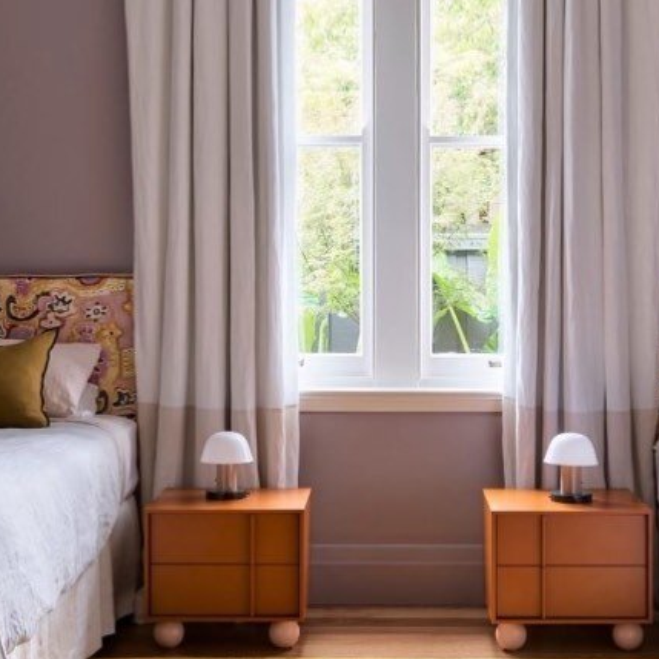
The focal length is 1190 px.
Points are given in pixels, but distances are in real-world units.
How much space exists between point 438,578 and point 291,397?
82cm

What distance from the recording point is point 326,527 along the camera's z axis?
425 centimetres

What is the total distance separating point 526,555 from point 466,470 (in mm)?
618

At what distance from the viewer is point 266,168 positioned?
4.04 meters

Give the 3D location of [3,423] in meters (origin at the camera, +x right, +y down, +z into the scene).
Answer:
(-0.99, 0.28, 3.73)

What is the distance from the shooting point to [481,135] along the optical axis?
428cm

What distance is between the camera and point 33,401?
3783mm

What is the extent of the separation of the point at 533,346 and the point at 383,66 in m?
1.13

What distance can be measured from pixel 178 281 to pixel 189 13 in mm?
905

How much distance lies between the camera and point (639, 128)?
3973 mm

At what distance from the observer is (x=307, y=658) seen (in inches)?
144

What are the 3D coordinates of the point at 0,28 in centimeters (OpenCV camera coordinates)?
(-116, -106, 424)

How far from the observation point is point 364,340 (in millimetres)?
4333

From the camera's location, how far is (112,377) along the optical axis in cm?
421

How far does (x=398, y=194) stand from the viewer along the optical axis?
13.9ft

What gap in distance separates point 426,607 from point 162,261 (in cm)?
151

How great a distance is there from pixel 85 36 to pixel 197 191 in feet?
2.34

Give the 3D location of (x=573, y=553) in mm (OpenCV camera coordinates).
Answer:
(740, 680, 3612)
